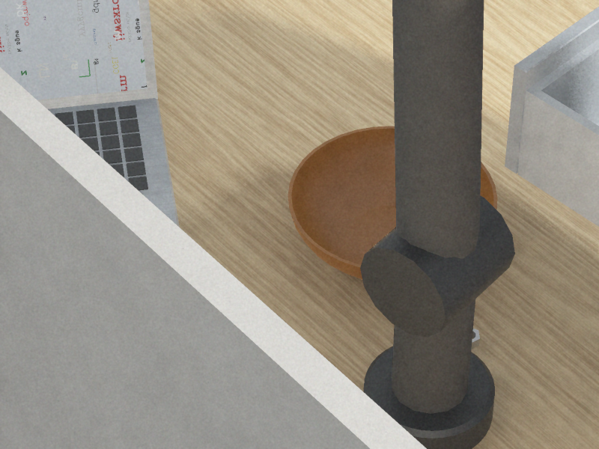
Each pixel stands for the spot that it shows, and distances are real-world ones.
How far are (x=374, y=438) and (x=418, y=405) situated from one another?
658mm

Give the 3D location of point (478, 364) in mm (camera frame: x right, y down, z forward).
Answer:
(141, 111, 1672)

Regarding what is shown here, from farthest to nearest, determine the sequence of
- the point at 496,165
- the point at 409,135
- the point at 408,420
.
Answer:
the point at 496,165 → the point at 408,420 → the point at 409,135

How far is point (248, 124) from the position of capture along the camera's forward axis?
1.925m

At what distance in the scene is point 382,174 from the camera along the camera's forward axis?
1857mm

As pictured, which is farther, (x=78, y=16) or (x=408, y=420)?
(x=78, y=16)

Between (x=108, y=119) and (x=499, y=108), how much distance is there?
0.357m

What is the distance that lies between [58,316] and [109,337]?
60mm

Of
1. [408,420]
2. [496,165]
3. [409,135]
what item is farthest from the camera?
[496,165]

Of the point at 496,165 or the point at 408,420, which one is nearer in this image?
the point at 408,420

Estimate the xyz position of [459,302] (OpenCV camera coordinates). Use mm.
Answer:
(115, 56, 1527)

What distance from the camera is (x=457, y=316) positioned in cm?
156.5

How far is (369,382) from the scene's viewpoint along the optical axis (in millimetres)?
1659

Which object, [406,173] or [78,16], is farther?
[78,16]

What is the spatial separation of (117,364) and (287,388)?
7.40 inches

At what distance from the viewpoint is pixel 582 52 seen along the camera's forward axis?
164.1 cm

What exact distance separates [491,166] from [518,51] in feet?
0.535

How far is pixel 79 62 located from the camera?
75.34 inches

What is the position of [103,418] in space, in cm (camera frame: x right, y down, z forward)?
(-11.4, 11.3, 123.3)

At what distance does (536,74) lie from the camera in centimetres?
160.8

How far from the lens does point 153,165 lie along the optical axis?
1.869 metres

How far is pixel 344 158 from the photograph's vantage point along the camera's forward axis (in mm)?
1849

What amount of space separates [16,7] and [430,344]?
0.548 meters
